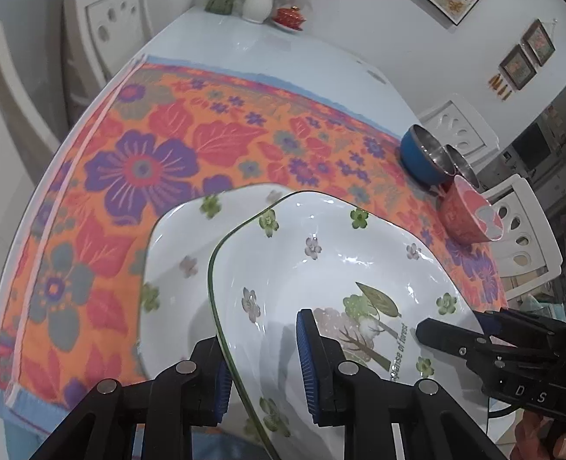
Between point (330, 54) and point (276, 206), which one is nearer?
point (276, 206)

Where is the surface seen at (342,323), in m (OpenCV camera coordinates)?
(0.036, 0.055, 0.149)

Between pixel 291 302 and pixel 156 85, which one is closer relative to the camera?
pixel 291 302

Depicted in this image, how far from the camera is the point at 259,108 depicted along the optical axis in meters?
0.350

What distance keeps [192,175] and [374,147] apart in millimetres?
322

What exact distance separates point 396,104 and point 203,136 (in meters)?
0.671

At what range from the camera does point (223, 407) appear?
0.227 feet

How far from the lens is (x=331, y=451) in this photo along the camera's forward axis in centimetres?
9.1

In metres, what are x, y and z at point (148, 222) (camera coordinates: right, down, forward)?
(-0.109, -0.008, 0.197)

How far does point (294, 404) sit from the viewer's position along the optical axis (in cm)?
10.3

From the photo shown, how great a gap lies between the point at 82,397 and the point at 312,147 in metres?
0.363

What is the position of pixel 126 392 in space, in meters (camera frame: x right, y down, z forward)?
(-0.050, 0.051, 0.062)

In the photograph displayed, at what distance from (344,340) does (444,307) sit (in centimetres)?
9.2

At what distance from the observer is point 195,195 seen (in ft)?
0.757

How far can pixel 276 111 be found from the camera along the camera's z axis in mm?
361

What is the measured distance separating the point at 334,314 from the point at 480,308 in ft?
1.169

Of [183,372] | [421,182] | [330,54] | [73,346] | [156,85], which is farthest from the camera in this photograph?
[330,54]

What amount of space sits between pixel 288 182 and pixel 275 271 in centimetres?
16.3

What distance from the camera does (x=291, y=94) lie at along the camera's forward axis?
0.413 meters

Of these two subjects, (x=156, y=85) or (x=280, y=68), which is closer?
(x=156, y=85)

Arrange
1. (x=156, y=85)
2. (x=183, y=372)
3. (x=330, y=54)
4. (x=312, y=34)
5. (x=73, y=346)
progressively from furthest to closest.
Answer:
(x=312, y=34) > (x=330, y=54) > (x=156, y=85) > (x=73, y=346) > (x=183, y=372)

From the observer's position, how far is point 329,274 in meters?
0.165

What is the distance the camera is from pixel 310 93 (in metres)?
0.449
